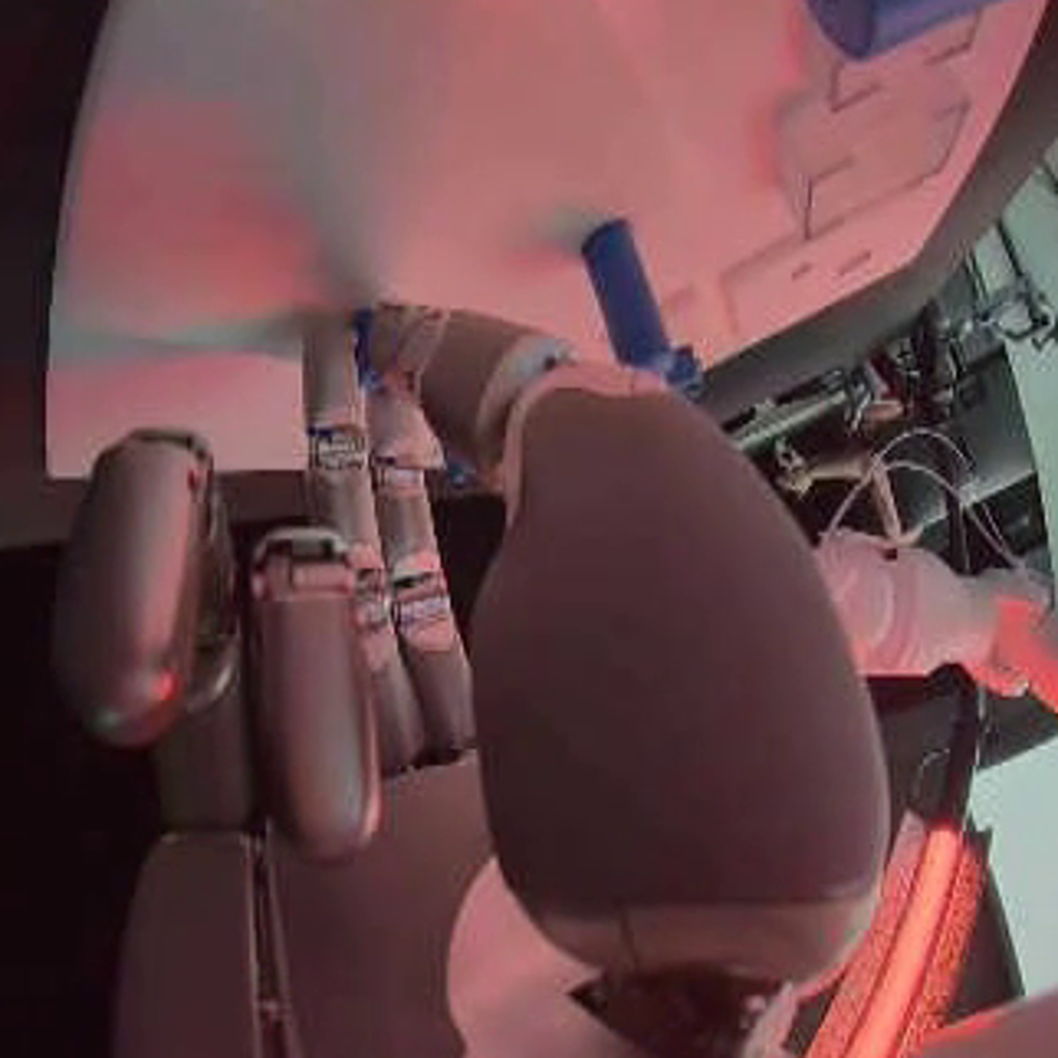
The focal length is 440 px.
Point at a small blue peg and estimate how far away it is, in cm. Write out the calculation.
Pixel: (632, 300)
Edge pixels: (606, 330), (659, 303)
Apparent size = √((659 - 606)² + (330 - 303)²) = 59 px
True size ≈ 1.6 cm
Depth = focal length · true size / apparent size = 440 · 1.6 / 59 = 11.9 cm
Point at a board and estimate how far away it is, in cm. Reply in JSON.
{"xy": [504, 41], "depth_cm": 6.9}
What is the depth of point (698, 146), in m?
0.11
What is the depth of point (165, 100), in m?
0.05
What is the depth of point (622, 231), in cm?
12.0
